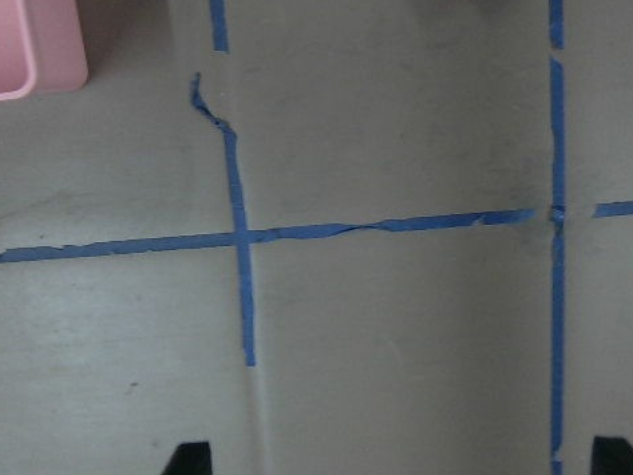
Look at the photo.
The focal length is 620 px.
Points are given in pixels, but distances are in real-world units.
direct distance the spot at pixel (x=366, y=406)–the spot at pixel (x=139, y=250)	21.2 centimetres
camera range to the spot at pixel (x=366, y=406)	49.4 centimetres
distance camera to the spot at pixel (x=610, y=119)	44.4 centimetres
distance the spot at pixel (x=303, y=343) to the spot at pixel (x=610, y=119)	28.5 centimetres
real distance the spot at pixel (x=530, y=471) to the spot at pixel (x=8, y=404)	42.0 centimetres
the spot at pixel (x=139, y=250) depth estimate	47.3 centimetres
